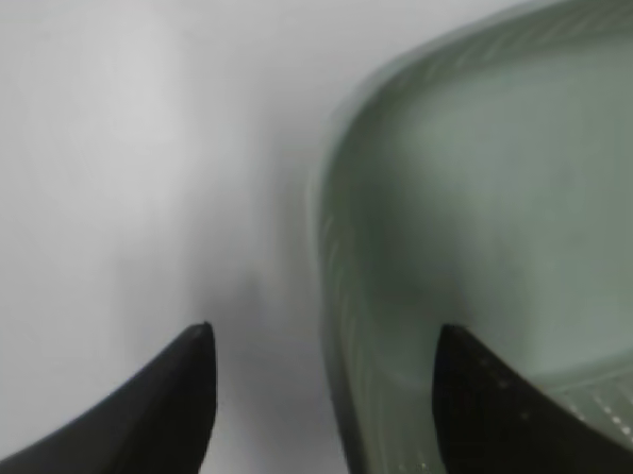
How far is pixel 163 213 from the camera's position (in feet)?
0.602

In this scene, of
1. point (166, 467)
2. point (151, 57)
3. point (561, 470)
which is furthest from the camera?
point (151, 57)

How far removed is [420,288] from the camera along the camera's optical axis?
191 millimetres

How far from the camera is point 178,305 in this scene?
0.625 feet

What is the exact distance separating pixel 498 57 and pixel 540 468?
0.144 m

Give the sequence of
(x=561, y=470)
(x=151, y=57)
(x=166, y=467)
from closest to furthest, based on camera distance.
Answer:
(x=561, y=470) < (x=166, y=467) < (x=151, y=57)

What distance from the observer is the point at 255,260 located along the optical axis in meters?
0.189

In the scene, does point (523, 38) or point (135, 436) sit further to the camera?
point (523, 38)

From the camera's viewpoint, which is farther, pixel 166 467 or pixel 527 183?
pixel 527 183

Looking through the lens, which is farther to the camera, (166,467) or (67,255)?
(67,255)

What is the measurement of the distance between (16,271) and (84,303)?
0.082 feet

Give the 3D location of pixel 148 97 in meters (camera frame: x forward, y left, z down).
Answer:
(0.176, 0.057, -0.047)

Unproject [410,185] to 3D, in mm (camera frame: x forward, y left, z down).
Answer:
(183, -33, -18)

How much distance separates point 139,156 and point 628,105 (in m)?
0.171

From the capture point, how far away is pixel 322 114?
181 mm

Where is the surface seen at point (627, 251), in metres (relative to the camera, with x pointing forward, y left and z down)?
(0.198, -0.117, 0.005)

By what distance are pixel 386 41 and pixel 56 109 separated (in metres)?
0.113

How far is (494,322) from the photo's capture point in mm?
196

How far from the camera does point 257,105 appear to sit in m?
0.179

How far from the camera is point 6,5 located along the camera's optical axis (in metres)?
0.167

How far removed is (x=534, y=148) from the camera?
184 mm

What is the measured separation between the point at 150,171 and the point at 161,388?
0.354 ft

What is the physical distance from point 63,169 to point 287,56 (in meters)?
0.085
